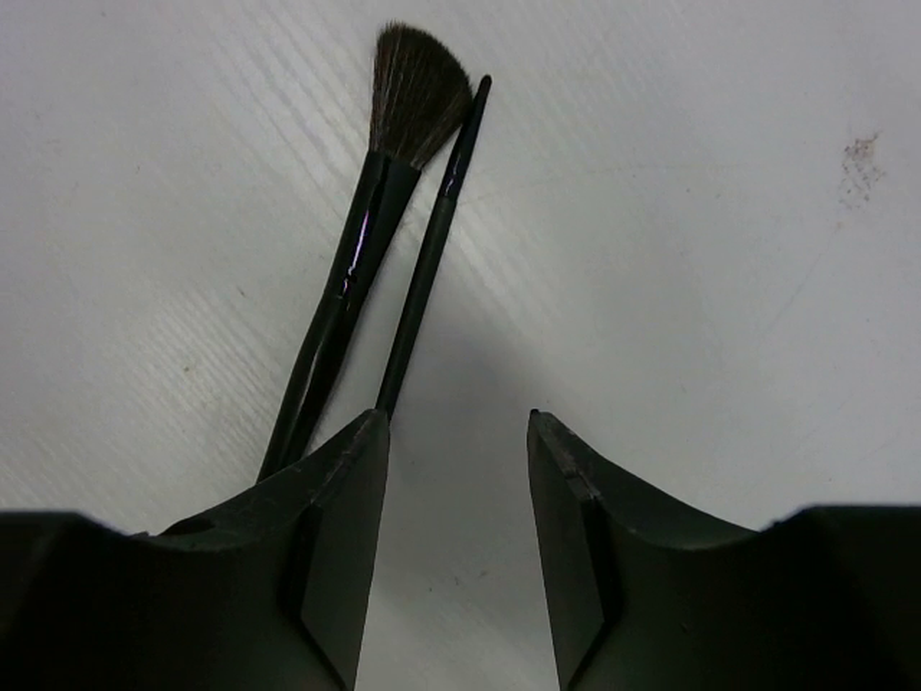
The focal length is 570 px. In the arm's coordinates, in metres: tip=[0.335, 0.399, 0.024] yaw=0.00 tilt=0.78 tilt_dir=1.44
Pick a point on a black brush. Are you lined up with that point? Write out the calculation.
Black brush: at (423, 97)
Where the gripper would land if lowered vertically: (449, 410)
Gap right in the image ~ -0.007 m
Gap up in the image ~ 0.086 m
Image right, in the arm's axes = (cos(yaw), sin(yaw)) = (cos(0.00), sin(0.00)) = (1.000, 0.000)
Image up, in the arm's axes = (-sin(yaw), cos(yaw)) = (0.000, 1.000)
Move = gap right * image right + gap up * image up = -0.007 * (1.000, 0.000) + 0.086 * (0.000, 1.000) = (-0.007, 0.086) m
Goal = tip + move = (0.335, 0.399) + (-0.007, 0.086) = (0.328, 0.485) m
Distance to move = sqrt((-0.007)**2 + 0.086**2) = 0.086 m
Lined up (within 0.02 m)? 0.086 >= 0.02, so no
